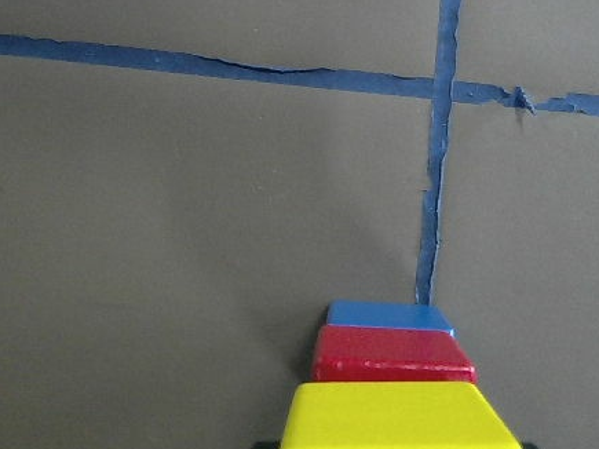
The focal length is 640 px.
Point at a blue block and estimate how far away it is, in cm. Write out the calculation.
Position in the image: (344, 313)
Edges: (329, 310), (447, 321)
Apparent size = √((447 − 329)² + (321 − 310)²) = 119 px
Real size ≈ 4.9 cm
Distance from the camera = focal length × real size / apparent size = 640 × 4.9 / 119 = 26.4 cm
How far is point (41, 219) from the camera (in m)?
0.29
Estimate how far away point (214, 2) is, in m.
0.30
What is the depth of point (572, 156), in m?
0.30
